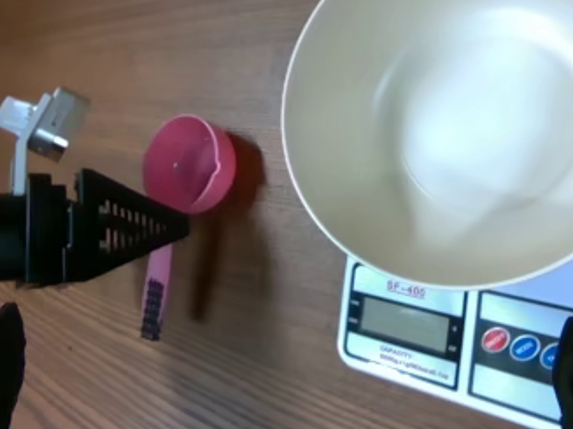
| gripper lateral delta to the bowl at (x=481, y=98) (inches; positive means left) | -4.0 |
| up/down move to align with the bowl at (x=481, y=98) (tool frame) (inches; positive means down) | 1.5 |
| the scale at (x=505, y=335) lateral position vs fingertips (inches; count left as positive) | -4.2 |
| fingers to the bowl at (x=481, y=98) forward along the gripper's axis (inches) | 8.4 |
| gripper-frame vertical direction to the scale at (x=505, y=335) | down |
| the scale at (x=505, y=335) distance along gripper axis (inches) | 5.7 |
